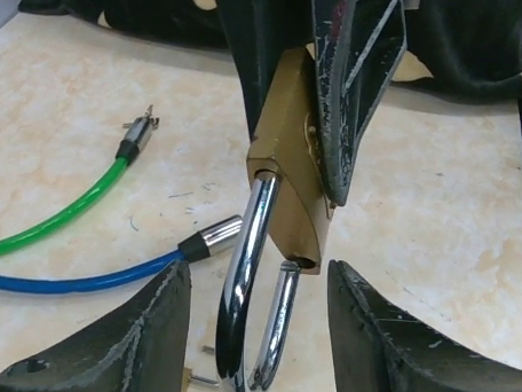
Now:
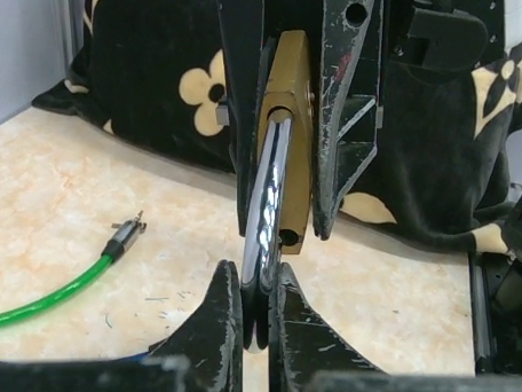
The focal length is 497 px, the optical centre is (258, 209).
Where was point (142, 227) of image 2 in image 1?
[154, 123]
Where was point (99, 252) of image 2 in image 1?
[113, 156]
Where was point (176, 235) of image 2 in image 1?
[192, 126]
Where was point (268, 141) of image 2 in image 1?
moved
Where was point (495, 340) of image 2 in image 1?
out of view
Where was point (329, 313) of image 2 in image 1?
[367, 184]
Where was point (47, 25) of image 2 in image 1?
out of view
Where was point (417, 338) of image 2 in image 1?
[465, 200]
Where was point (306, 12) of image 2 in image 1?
moved
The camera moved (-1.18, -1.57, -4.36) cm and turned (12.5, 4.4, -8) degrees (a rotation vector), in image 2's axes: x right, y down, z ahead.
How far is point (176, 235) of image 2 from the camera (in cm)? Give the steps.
Same point in image 1: (192, 126)
Lens distortion: small
With the camera's turn undone = (192, 126) rotated by (-12.5, -4.4, 8) degrees = (159, 224)
Shift in x = 159 - 176 = -17 px
Pixels from centre = 159 - 258 = -99 px
Depth = (focal length * move right - pixels from centre * move ahead) / shift = (497 * (-1.18) - (-99) * (-4.36)) / (-17) = (-586.46 - 431.64) / (-17) = -1018.1 / (-17) = 59.9 cm
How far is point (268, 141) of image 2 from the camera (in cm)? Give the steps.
Same point in image 1: it moved, so can't triangulate
Depth: about 14.2 cm
